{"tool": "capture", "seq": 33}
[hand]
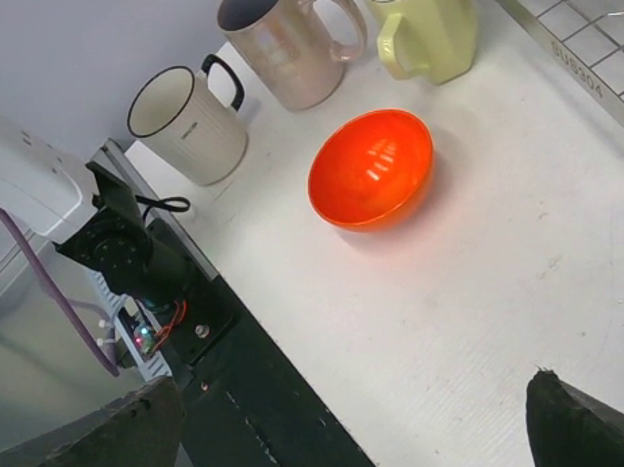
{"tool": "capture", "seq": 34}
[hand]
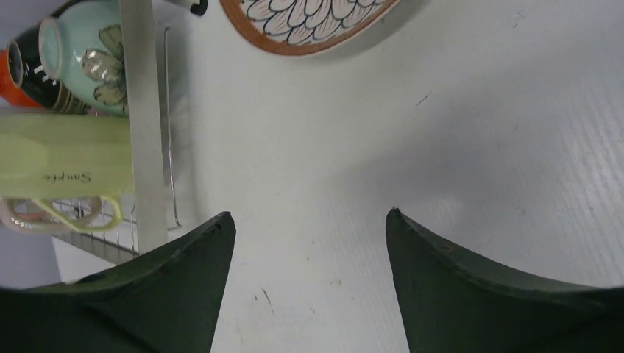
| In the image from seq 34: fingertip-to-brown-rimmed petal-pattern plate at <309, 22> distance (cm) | 17 |
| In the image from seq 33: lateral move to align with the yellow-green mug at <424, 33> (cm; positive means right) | 6 |
